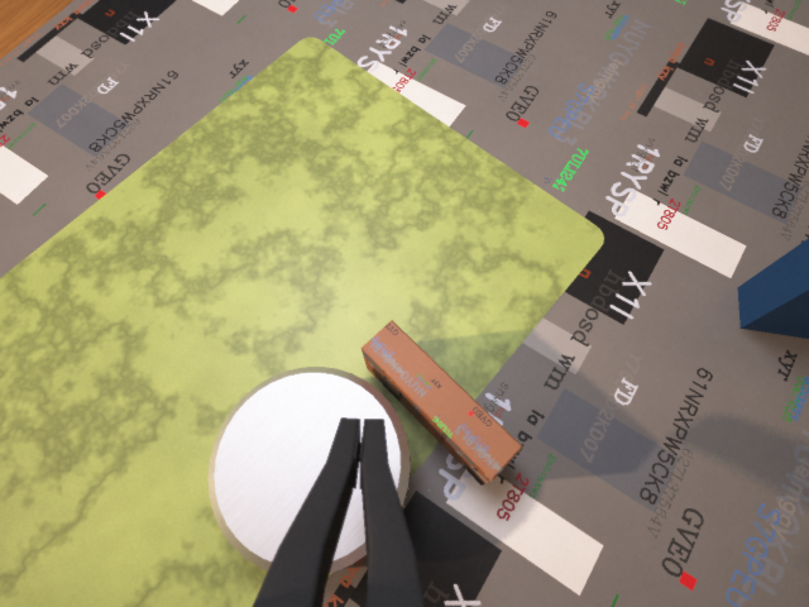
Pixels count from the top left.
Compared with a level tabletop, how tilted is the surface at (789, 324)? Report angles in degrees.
90°.
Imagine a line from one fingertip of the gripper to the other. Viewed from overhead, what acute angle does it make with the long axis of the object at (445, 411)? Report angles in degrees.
44°.
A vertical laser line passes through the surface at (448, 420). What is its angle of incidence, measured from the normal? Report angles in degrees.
1°.
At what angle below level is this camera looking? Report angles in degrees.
68°.
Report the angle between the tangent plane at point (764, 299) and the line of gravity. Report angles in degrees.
0°.
